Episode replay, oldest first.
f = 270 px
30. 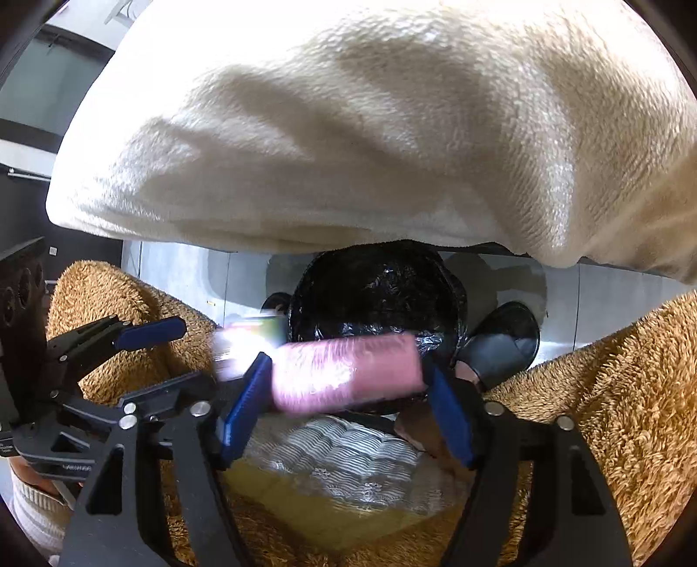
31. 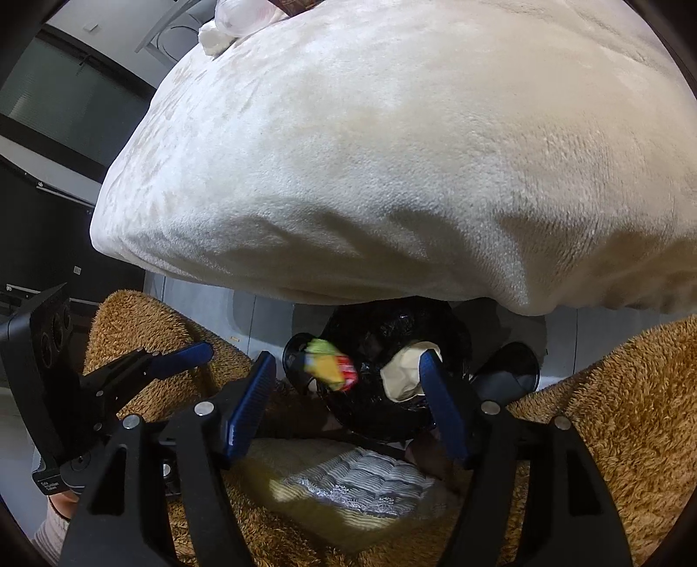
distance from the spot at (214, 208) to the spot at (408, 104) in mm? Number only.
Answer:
110
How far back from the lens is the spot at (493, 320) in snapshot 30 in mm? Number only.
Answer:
391
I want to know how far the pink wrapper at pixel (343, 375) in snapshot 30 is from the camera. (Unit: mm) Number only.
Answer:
93
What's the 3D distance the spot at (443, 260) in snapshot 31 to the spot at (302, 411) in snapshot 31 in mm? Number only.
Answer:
386
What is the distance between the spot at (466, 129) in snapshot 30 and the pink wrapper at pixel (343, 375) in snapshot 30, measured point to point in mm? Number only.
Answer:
86
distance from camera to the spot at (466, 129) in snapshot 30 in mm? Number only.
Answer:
50
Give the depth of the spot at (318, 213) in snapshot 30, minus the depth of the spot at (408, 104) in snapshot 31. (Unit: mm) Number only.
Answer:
40
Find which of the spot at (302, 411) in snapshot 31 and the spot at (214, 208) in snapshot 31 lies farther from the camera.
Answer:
spot at (302, 411) in snapshot 31
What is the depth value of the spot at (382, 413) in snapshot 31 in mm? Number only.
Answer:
450
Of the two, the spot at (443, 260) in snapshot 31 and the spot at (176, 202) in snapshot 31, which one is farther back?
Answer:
spot at (176, 202) in snapshot 31
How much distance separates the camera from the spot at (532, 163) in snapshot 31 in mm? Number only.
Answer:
68
